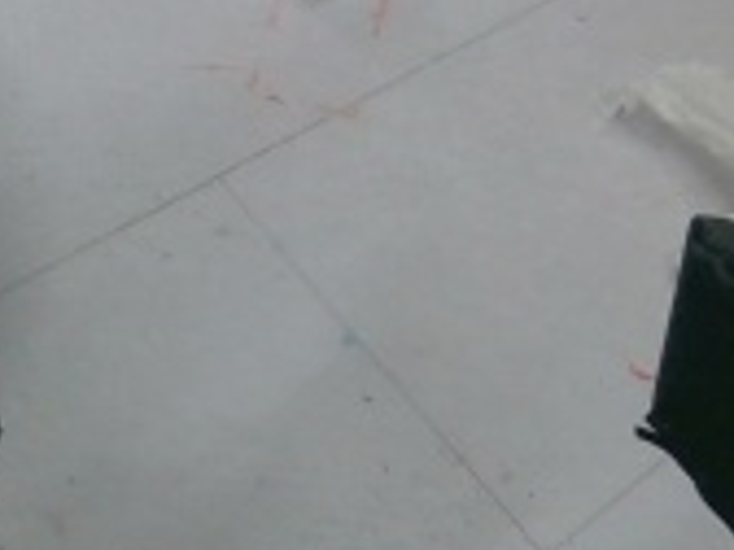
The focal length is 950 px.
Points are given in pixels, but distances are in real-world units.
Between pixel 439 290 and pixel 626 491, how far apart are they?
49 millimetres

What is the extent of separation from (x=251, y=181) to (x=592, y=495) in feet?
0.283

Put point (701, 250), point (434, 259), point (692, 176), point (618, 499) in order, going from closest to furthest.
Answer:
point (701, 250) < point (618, 499) < point (434, 259) < point (692, 176)

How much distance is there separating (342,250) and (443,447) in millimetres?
43

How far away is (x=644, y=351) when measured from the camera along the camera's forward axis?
181 millimetres

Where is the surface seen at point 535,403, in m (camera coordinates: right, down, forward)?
(0.030, 0.023, 0.171)

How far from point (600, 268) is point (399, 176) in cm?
4.3

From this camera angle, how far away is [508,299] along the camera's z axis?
18.2cm

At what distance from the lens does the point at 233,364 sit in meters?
0.165

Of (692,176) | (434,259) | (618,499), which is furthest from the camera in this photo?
(692,176)

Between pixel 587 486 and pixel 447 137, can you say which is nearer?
pixel 587 486

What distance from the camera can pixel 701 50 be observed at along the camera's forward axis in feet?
0.744

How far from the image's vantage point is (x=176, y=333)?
16.7 centimetres

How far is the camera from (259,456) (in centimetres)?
15.7

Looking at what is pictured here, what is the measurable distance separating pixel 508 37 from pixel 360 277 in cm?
7.4

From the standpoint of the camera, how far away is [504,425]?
6.62 inches

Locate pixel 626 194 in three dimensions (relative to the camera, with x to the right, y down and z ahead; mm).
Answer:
(52, -16, 201)

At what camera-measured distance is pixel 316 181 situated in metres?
0.190

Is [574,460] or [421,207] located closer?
[574,460]

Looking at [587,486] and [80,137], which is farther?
[80,137]

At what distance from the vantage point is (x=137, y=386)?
6.30 inches

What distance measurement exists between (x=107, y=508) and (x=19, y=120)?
0.083 m

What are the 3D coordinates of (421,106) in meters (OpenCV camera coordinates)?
(0.011, -0.035, 0.205)
